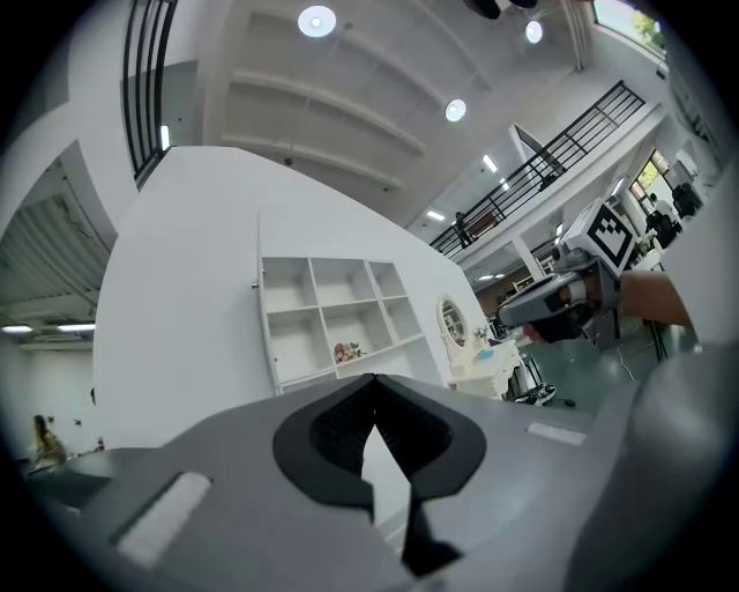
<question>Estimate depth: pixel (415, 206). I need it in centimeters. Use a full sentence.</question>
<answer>From the viewpoint of this photo, pixel (415, 206) is 524.8 cm away.</answer>
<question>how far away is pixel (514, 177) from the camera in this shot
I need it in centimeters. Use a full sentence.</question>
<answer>Measured from the camera, pixel (514, 177) is 352.3 cm away.</answer>
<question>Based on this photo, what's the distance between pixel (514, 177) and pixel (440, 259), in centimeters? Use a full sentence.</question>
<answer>Pixel (514, 177) and pixel (440, 259) sit about 427.9 cm from each other.</answer>
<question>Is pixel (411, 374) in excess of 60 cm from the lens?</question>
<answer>yes</answer>
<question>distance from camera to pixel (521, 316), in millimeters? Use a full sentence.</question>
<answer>The camera is separated from pixel (521, 316) by 161 mm.</answer>
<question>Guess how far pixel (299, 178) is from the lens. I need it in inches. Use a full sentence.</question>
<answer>The distance between the lens and pixel (299, 178) is 60.2 in.</answer>
